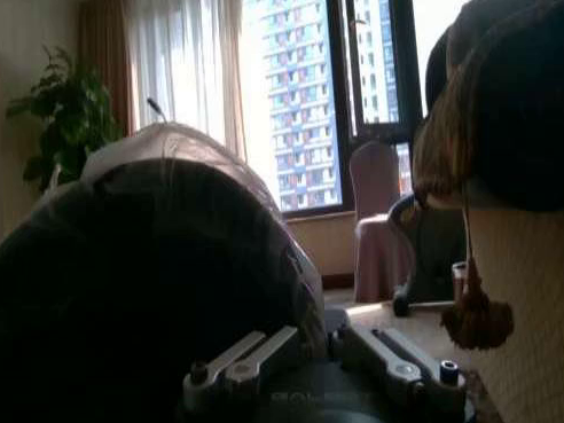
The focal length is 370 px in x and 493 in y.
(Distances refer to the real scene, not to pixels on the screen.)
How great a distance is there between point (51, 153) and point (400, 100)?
2.771 m

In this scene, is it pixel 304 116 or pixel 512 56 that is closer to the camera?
pixel 512 56

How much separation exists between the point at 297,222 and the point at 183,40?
1.679m

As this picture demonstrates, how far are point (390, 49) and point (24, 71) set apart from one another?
9.920 ft

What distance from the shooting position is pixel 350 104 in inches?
128.93

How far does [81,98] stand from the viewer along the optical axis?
278.5cm

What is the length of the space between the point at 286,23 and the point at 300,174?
1060mm

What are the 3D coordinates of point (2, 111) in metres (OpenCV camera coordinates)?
(-2.108, -0.566, 2.831)

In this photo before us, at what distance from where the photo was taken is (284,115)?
341.4 centimetres

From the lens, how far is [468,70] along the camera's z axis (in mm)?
534

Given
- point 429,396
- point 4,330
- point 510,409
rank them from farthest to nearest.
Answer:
point 510,409
point 4,330
point 429,396

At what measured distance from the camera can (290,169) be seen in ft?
11.215

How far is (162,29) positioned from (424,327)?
3054mm

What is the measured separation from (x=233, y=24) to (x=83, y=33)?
152.8cm

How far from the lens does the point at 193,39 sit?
11.353ft

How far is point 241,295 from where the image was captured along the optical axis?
0.708ft

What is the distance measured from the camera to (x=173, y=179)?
20.4cm

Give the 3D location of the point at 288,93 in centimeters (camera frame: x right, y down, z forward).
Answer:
(5.9, -81.3, 340.8)

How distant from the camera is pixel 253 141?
3.332 meters

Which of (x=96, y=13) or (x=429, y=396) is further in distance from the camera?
(x=96, y=13)

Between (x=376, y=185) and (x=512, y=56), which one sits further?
(x=376, y=185)

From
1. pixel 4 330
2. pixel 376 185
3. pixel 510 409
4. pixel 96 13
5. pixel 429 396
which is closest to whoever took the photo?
pixel 429 396

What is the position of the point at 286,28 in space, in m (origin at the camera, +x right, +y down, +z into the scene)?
(0.038, -1.270, 3.411)
